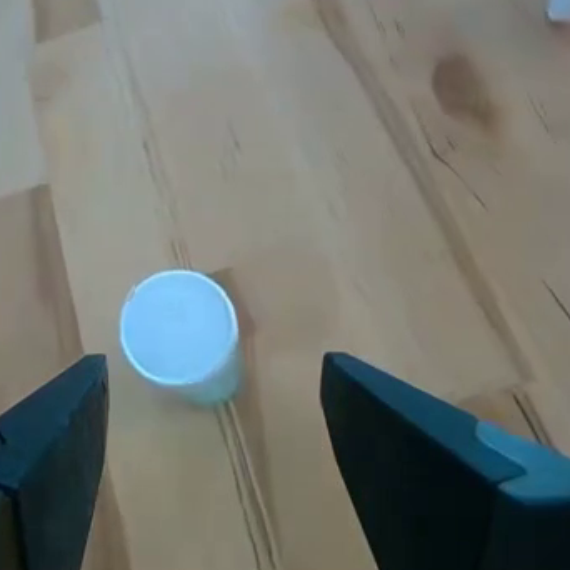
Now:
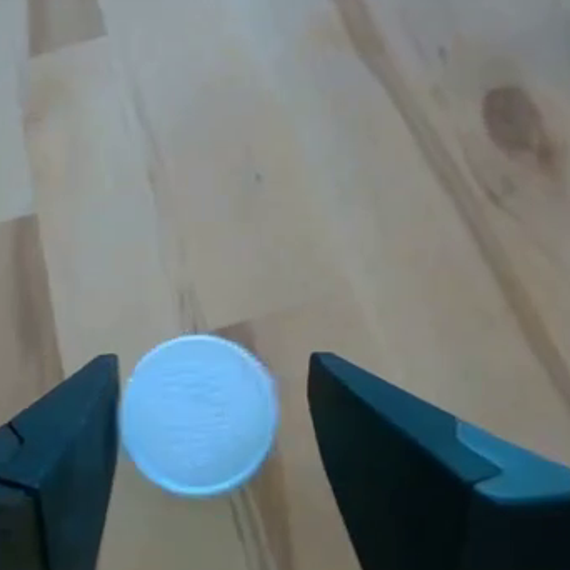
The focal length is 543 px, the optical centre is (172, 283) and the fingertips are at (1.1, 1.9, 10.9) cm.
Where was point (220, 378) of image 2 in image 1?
[197, 305]
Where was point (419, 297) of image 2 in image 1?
[373, 243]
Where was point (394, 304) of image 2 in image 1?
[352, 250]
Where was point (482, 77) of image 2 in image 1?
[433, 48]
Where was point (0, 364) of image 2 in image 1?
[23, 314]
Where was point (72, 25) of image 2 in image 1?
[72, 14]
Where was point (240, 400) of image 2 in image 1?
[213, 323]
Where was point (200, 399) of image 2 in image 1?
[183, 321]
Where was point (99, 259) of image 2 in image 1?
[103, 220]
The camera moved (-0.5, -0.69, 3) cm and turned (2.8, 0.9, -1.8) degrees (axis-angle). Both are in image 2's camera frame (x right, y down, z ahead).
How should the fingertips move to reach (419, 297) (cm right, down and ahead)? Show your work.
Match in image 1: (373, 243)
Lens distortion: small
Corrected for the turn = (373, 243) rotated by (-2.8, -0.9, 1.8) degrees = (364, 276)
Shift in x = 364 - 419 = -55 px
Pixels from centre = 364 - 172 = 192 px
Depth = (focal length * move right - pixels from centre * move ahead) / shift = (543 * (-0.5) - 192 * 3) / (-55) = (-271.5 - 576) / (-55) = -847.5 / (-55) = 15.4 cm
Right of the camera = (x - centre x) * depth / focal length = (419 - 172) * 15.4 / 543 = 7.0 cm
Down from the camera = (y - centre y) * depth / focal length = (297 - 283) * 15.4 / 543 = 0.4 cm
From the fingertips = (right, down, depth) - fingertips = (7.0, 0.4, 15.4) - (1.1, 1.9, 10.9) = (5.9, -1.5, 4.5) cm
Between the fingers? no
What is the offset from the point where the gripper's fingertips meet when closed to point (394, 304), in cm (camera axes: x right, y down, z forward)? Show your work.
Match in image 1: (352, 250)
Lens distortion: small
Corrected for the turn = (352, 250) rotated by (-2.8, -0.9, 1.8) degrees = (343, 282)
Shift in x = 343 - 394 = -51 px
Pixels from centre = 343 - 172 = 171 px
Depth = (focal length * move right - pixels from centre * move ahead) / shift = (543 * (-0.5) - 171 * 3) / (-51) = (-271.5 - 513) / (-51) = -784.5 / (-51) = 15.4 cm
Right of the camera = (x - centre x) * depth / focal length = (394 - 172) * 15.4 / 543 = 6.3 cm
Down from the camera = (y - centre y) * depth / focal length = (304 - 283) * 15.4 / 543 = 0.6 cm
From the fingertips = (right, down, depth) - fingertips = (6.3, 0.6, 15.4) - (1.1, 1.9, 10.9) = (5.2, -1.3, 4.5) cm
Between the fingers? no
